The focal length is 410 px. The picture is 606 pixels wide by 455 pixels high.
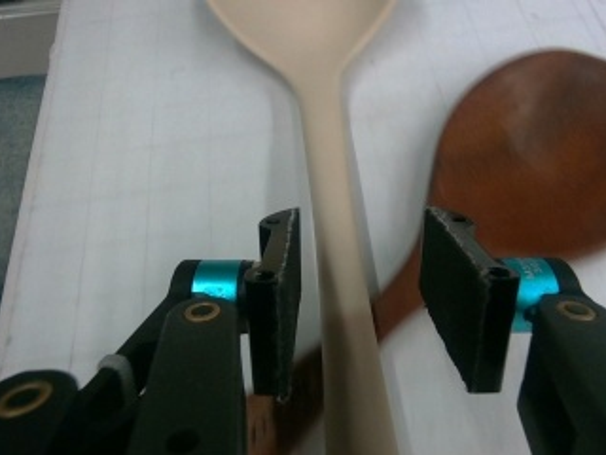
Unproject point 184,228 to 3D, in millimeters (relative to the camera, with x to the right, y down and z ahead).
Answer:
(-43, 0, 151)

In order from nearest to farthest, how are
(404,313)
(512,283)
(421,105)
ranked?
(512,283), (404,313), (421,105)

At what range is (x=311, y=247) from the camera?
0.136 meters

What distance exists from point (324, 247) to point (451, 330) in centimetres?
4.6

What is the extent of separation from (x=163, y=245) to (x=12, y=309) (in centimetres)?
5.5

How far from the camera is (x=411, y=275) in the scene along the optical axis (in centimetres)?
12.2

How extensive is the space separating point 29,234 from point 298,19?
0.137 metres

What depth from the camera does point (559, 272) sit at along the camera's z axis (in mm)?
70

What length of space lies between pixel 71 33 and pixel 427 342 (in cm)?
21.0

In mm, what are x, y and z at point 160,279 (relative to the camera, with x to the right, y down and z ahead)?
(-49, 18, 144)

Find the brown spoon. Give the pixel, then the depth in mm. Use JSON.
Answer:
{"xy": [553, 152], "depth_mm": 142}

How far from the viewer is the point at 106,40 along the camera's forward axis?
0.195 m

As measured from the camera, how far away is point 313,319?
12.3cm

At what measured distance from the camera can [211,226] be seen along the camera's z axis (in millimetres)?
151

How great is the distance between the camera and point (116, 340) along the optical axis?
0.137 meters

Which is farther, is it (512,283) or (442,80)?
(442,80)

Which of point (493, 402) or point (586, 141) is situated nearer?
point (493, 402)

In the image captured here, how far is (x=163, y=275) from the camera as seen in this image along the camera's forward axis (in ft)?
0.474
